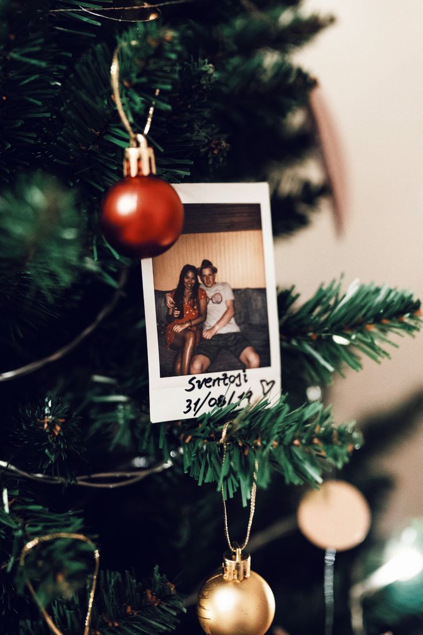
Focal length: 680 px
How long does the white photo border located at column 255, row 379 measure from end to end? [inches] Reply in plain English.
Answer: I'd guess 3 inches.
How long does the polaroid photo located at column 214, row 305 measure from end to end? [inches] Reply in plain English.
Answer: I'd guess 3 inches.
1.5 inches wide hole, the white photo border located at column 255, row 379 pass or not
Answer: no
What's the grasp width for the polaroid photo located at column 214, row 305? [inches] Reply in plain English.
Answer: Just about 2 inches.
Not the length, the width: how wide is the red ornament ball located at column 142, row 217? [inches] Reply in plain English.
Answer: My estimate is 1 inch.
